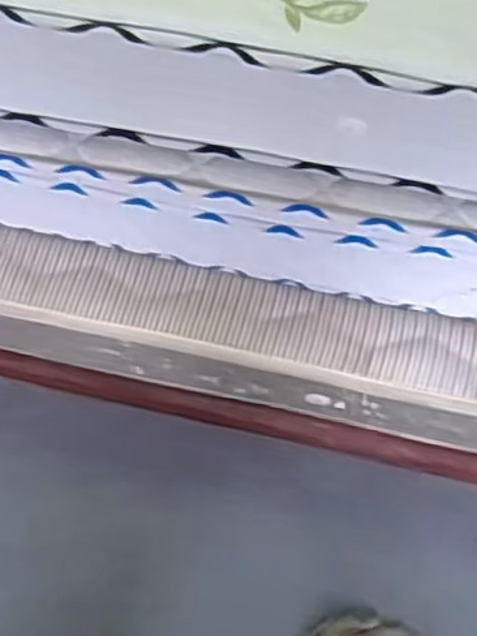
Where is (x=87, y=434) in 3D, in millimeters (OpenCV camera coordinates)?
(-264, 200, 1446)

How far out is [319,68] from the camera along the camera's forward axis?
76.7cm

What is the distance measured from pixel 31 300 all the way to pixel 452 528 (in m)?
0.781

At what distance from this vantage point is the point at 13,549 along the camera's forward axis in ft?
4.594

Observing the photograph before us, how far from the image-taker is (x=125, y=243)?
1.125m

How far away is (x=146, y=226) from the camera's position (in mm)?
1116

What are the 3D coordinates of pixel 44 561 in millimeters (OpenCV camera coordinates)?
(-327, 404, 1403)

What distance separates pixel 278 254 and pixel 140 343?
238 mm

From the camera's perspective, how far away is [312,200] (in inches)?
37.23

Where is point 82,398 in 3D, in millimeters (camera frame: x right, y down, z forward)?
(-275, 138, 1451)

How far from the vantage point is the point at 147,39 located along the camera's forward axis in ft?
2.479

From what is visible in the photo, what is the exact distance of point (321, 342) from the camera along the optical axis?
44.80 inches

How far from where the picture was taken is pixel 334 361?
114.3 centimetres

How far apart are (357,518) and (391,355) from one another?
1.319 feet

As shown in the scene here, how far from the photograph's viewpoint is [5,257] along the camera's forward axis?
3.732ft

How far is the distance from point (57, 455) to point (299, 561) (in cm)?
44.2

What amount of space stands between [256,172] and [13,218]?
0.377 meters

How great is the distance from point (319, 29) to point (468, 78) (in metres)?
0.144
